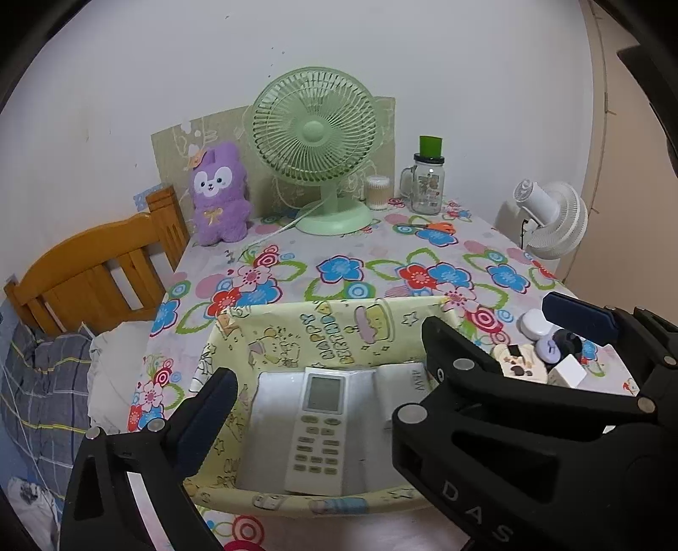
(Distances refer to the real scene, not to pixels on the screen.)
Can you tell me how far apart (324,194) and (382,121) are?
26.5 centimetres

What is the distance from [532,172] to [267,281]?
39.72 inches

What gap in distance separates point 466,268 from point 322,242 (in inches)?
10.63

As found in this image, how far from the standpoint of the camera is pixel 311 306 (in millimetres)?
210

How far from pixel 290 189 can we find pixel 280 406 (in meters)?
0.53

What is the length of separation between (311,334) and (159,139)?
1.973 feet

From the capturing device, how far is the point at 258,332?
223mm

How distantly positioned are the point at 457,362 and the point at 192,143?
65.7 centimetres

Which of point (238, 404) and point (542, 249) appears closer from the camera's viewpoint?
point (238, 404)

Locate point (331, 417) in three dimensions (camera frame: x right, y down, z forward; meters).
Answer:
(-0.009, 0.104, 0.206)

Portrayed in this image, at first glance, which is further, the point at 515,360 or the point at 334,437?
the point at 515,360

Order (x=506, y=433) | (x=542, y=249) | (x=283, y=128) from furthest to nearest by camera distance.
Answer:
(x=542, y=249) > (x=283, y=128) > (x=506, y=433)

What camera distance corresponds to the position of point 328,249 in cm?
47.1

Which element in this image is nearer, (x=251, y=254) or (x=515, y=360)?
(x=515, y=360)

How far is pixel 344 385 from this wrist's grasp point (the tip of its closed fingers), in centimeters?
11.1

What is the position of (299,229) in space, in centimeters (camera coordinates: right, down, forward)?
(-8.9, -14.2, 54.0)

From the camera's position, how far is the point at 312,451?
7.11 inches

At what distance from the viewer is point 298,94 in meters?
0.31

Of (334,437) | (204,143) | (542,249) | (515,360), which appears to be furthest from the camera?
(542,249)

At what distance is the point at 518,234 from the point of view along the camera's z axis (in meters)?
0.89

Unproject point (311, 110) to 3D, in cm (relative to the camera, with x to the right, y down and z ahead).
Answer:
(-4.6, -28.7, 32.6)

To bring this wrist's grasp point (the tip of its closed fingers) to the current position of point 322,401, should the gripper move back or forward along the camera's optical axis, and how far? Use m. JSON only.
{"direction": "forward", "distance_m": 0.087}

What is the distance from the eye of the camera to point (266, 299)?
37.3 cm

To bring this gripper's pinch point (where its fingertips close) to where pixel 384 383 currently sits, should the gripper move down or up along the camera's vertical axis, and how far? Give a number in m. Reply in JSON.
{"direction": "down", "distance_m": 0.043}

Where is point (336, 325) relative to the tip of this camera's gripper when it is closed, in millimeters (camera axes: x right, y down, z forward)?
(-4, -10, 89)

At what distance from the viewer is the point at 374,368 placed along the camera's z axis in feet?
0.83

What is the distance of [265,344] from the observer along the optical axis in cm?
23.2
